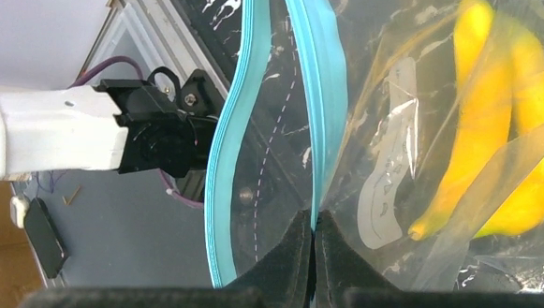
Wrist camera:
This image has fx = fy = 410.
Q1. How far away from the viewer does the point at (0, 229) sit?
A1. I'd estimate 122.1 centimeters.

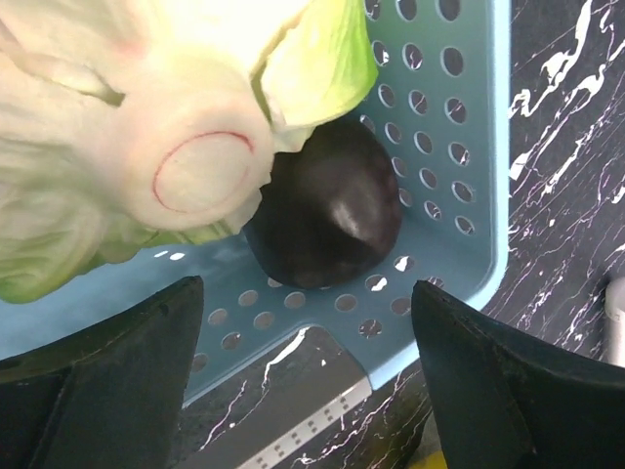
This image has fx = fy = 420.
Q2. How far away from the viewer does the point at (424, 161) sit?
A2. I'd estimate 14.6 centimeters.

